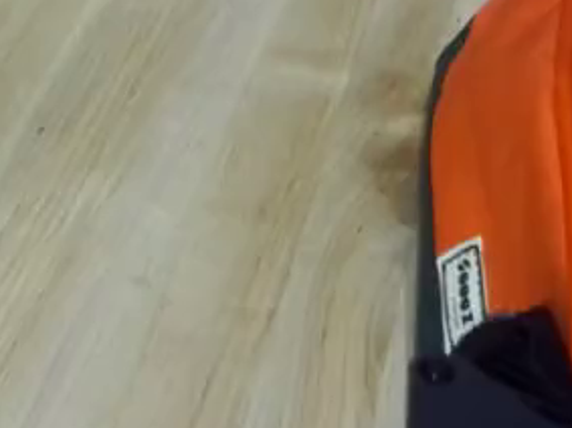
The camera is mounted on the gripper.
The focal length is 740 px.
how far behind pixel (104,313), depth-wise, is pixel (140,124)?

59 mm

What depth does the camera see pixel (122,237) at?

317 mm

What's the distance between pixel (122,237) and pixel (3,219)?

53 mm

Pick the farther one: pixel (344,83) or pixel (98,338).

pixel (344,83)

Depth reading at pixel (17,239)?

323 mm

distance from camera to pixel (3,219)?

330 mm

